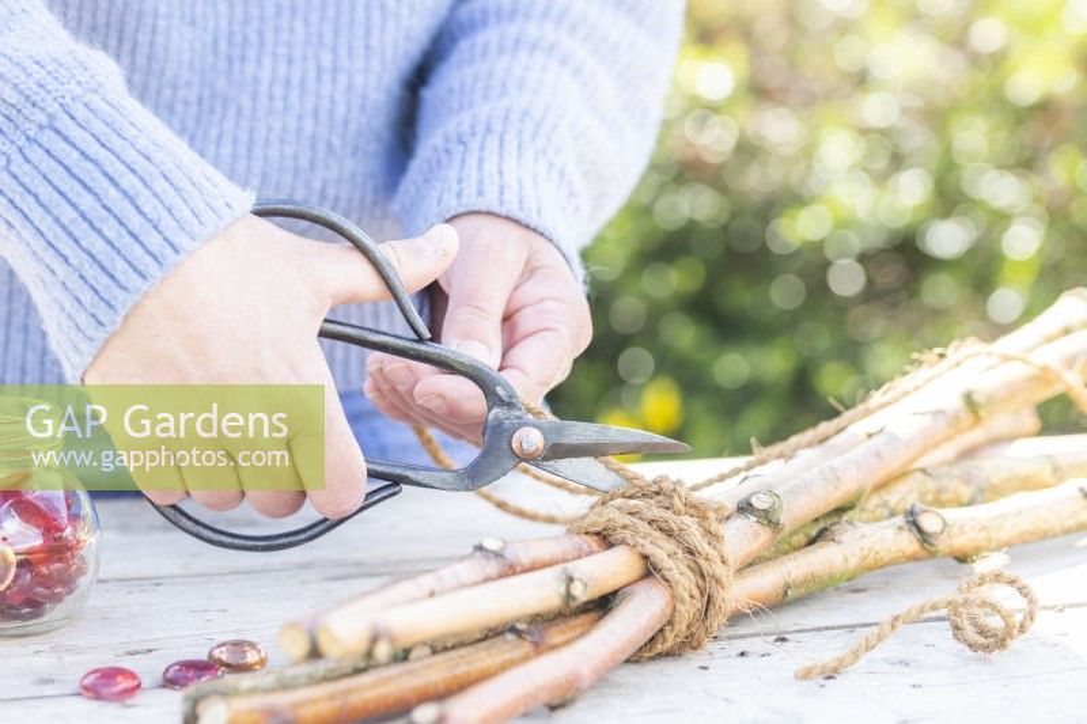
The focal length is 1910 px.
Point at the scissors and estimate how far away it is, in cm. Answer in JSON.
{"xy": [499, 420], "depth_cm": 61.7}
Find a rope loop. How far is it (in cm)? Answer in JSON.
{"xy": [959, 620], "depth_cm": 58.9}
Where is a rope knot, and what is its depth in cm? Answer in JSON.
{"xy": [670, 553], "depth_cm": 58.3}
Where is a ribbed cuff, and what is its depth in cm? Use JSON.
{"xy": [496, 179], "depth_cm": 73.1}
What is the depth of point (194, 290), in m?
0.557
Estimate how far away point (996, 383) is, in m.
0.759
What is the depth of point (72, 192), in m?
0.574
